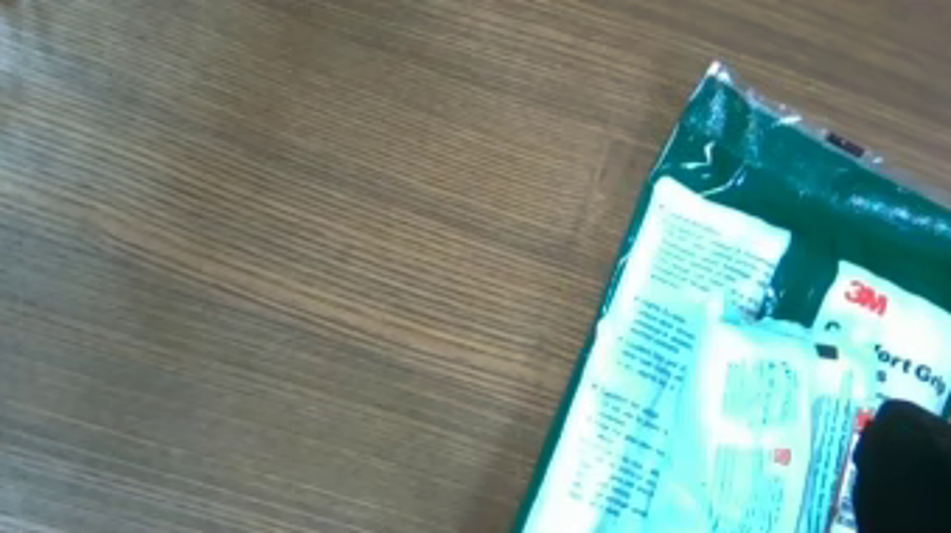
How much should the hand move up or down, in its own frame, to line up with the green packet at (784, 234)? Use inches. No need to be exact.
Down by 4 inches

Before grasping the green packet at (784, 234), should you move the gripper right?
Yes

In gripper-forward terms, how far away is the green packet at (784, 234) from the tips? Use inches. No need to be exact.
8 inches

